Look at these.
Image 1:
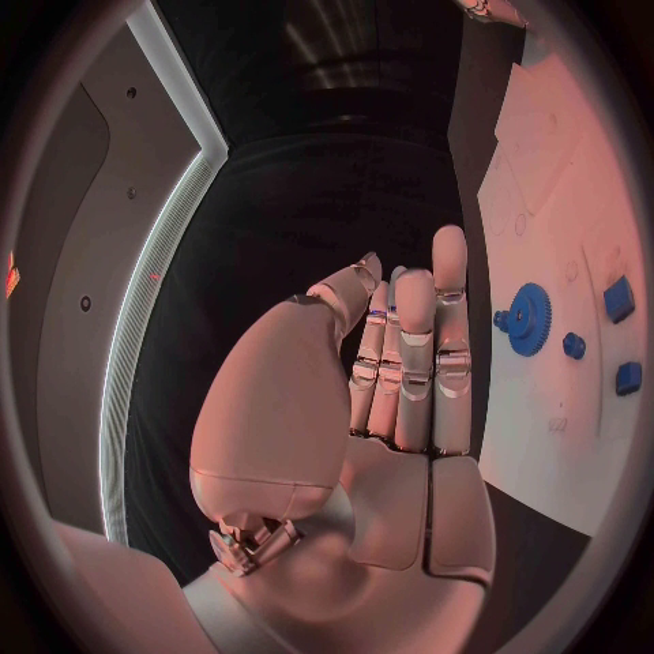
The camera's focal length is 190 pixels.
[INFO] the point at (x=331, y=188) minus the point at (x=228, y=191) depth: -28.0 centimetres
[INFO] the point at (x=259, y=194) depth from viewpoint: 95.3 centimetres
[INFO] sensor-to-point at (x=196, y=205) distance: 118.2 centimetres
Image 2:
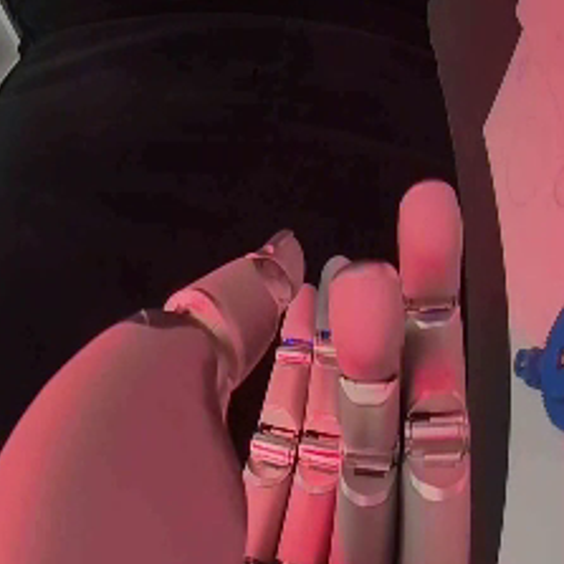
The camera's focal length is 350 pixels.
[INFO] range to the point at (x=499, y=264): 30.0 centimetres
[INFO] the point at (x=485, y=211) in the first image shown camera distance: 23.6 centimetres
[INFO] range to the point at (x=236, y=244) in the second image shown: 70.7 centimetres
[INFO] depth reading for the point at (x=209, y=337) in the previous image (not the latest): 75.3 centimetres
